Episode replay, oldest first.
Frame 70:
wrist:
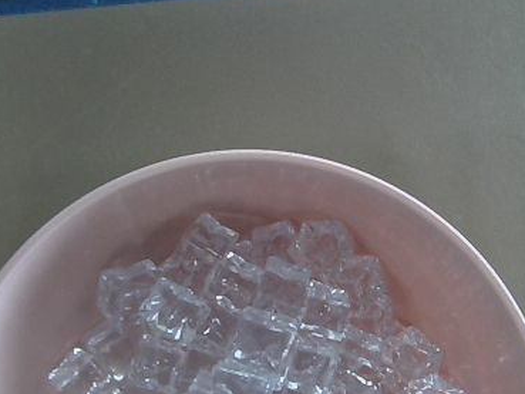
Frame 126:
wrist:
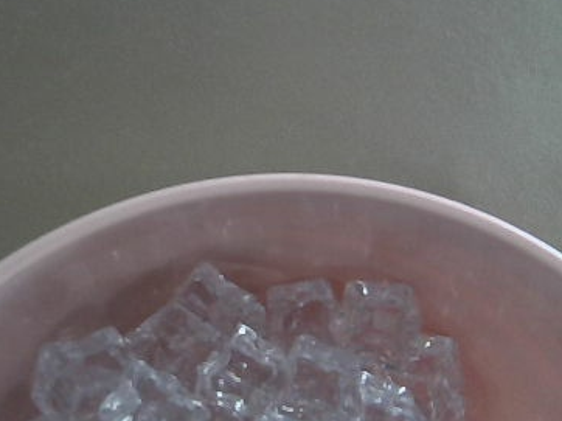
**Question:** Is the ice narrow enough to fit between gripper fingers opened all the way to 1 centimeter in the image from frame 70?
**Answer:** nope

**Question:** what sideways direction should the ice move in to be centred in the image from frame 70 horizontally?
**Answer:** right

